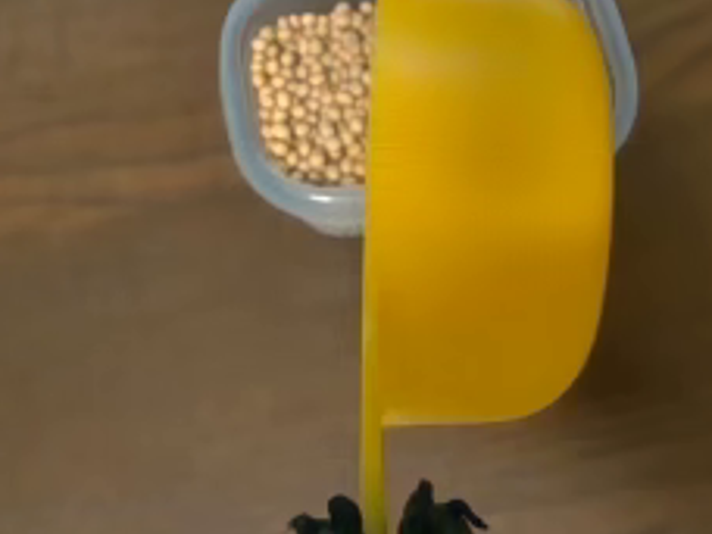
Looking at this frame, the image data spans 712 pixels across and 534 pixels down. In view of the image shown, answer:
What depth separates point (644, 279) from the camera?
43.8 centimetres

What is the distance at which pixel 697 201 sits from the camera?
45.0cm

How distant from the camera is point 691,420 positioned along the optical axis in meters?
0.414

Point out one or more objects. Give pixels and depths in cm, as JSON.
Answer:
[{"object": "yellow scoop", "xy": [488, 195], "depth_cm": 11.4}]

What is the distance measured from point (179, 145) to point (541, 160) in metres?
0.376

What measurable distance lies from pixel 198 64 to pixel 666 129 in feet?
0.735

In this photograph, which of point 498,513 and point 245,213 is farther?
point 245,213

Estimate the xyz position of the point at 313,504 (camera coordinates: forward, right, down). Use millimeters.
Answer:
(408, -17, 95)

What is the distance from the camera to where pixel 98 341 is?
0.438 metres

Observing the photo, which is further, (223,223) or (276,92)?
(223,223)

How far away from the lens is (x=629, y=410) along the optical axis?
0.416 meters

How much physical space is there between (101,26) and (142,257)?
0.423 ft

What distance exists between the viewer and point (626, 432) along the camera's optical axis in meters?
0.413

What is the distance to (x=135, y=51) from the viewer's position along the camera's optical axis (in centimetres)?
49.5

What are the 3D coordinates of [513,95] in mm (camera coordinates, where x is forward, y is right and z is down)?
(117, 18, -20)

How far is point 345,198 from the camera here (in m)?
0.376

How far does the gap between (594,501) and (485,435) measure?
0.164ft
